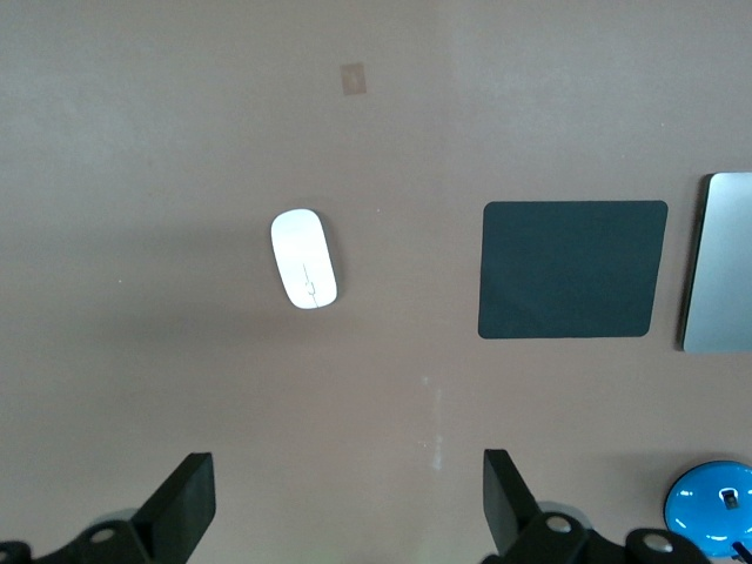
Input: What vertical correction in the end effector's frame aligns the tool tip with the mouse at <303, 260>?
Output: up 6.2 cm
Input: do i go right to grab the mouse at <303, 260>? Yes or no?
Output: no
